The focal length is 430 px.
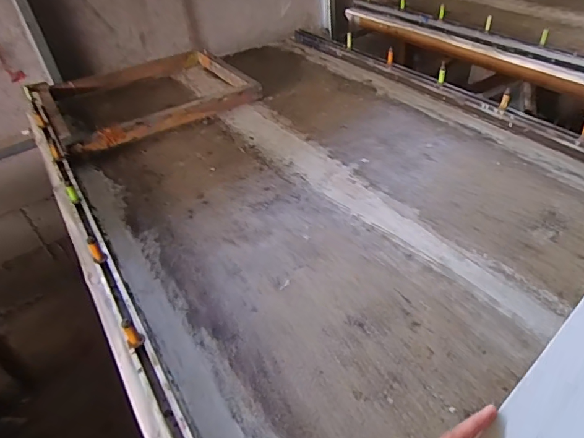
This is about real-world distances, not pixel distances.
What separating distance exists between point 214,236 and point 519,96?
193.9 cm

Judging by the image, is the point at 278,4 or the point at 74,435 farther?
the point at 278,4

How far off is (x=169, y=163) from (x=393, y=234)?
54.1cm

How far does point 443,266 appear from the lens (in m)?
0.660

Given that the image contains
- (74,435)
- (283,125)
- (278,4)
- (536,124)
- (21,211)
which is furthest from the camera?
(278,4)

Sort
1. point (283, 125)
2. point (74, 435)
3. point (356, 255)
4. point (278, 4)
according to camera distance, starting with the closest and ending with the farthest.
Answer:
point (356, 255), point (283, 125), point (74, 435), point (278, 4)

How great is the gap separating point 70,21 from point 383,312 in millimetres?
1558

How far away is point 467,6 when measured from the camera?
1609 millimetres

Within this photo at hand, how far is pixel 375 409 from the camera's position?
505 mm

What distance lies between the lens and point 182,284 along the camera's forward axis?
2.265ft

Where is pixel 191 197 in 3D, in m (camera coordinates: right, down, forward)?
(-0.205, -0.044, 0.878)

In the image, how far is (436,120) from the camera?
1.020 m

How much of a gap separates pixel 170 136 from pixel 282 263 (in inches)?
21.61

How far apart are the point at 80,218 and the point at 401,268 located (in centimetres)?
58.1

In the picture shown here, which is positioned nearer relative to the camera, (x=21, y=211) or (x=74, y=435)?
(x=74, y=435)

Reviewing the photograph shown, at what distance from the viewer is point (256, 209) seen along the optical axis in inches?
32.26

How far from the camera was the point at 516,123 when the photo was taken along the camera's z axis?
3.049ft

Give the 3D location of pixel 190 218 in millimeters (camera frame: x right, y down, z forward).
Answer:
(-194, -1, 824)

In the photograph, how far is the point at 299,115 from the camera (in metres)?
1.104

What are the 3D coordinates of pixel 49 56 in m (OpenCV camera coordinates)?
(-0.859, -0.577, 1.543)

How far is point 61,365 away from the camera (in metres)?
1.667

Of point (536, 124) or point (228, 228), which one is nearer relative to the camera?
point (228, 228)

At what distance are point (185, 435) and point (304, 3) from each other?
2034 mm
